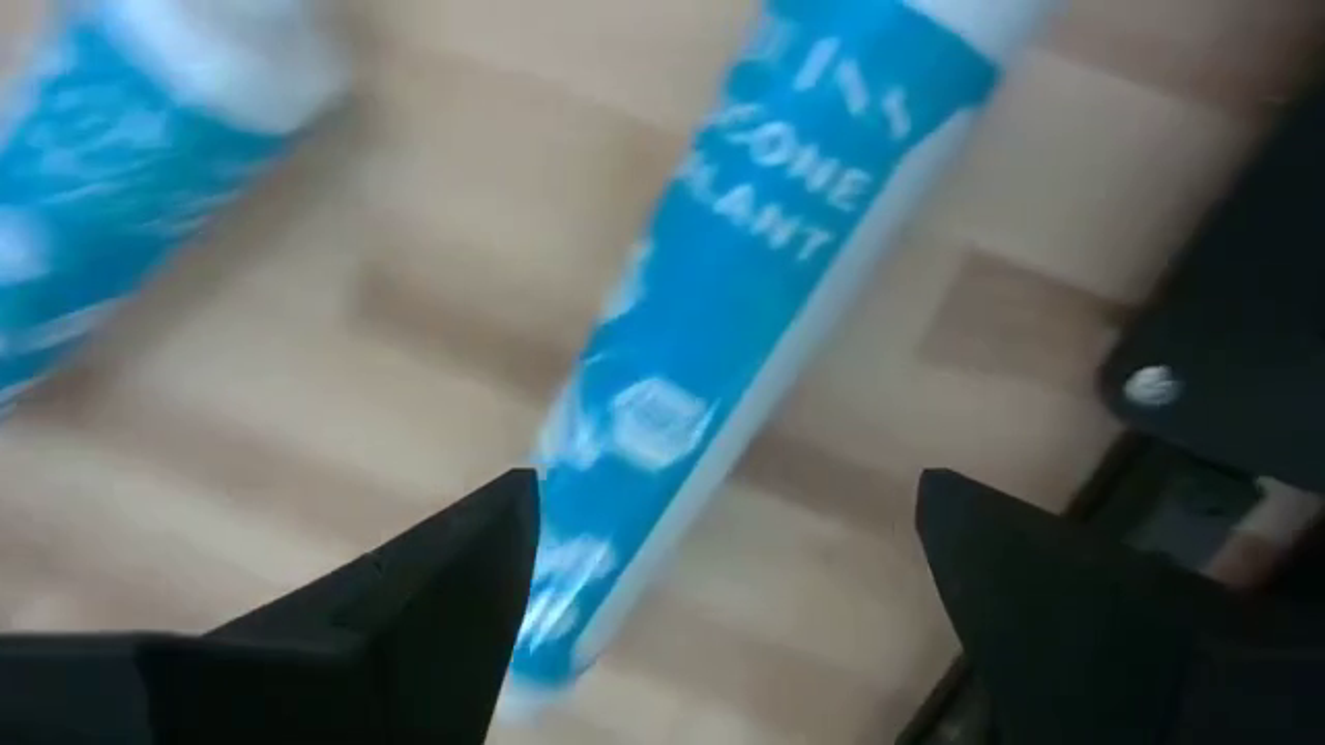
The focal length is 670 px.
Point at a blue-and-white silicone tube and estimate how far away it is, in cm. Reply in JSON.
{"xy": [862, 79], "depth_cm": 11.7}
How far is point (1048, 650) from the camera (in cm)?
7.5
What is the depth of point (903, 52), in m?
0.115
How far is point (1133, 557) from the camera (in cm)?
7.4
